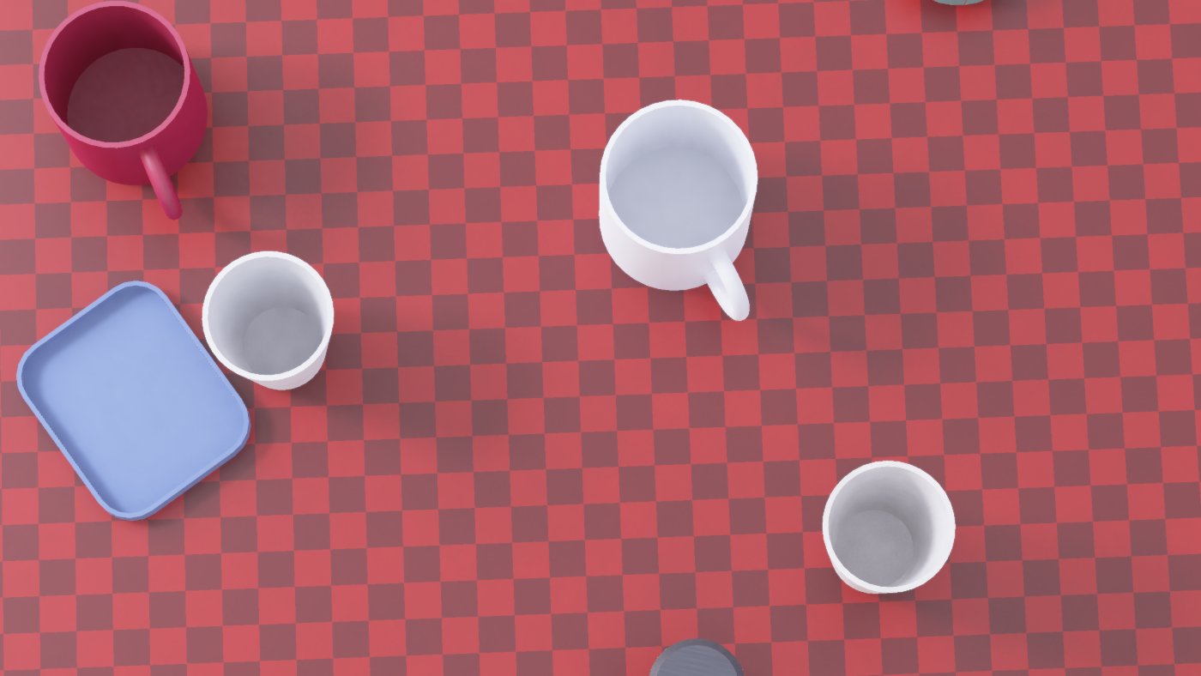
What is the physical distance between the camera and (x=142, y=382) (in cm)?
220.9

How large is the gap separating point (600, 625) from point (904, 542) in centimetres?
18.1

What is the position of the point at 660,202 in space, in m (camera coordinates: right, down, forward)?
(0.035, -0.079, 2.227)

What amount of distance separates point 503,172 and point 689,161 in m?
0.109

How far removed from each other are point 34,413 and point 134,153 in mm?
166

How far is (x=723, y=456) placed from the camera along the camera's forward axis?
220.6 centimetres

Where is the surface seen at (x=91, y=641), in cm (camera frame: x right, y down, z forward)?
(-29.2, 17.4, 218.6)

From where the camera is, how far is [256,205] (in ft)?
7.316

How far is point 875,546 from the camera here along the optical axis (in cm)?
219.3

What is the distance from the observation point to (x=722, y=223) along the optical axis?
2225 millimetres

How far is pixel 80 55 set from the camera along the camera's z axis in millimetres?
2209

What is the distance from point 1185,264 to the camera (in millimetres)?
2226

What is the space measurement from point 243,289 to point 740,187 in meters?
0.295

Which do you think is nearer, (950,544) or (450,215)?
(950,544)

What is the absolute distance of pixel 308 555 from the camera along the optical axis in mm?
2195
